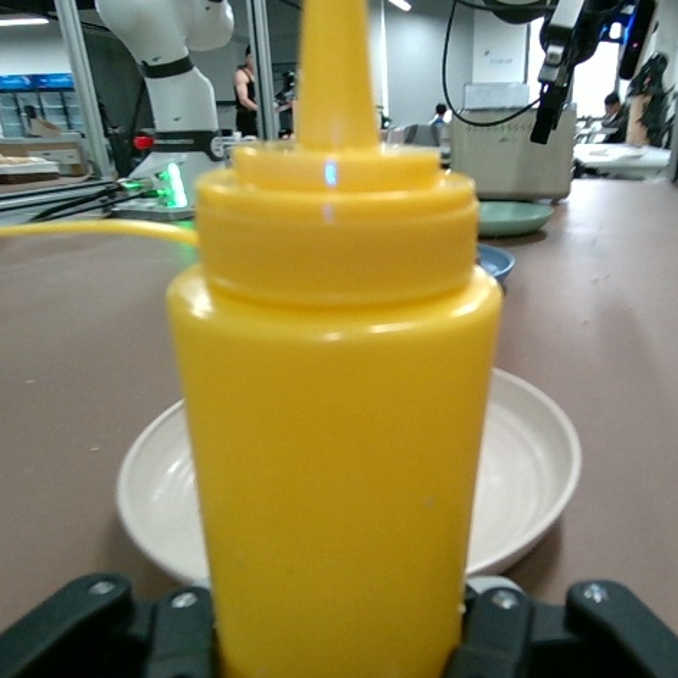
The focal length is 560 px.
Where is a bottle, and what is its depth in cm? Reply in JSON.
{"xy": [334, 317], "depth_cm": 6.3}
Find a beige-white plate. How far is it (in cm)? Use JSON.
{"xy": [531, 454], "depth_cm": 26.1}
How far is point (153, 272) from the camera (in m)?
0.644
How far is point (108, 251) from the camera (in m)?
0.752
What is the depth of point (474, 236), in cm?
7.3
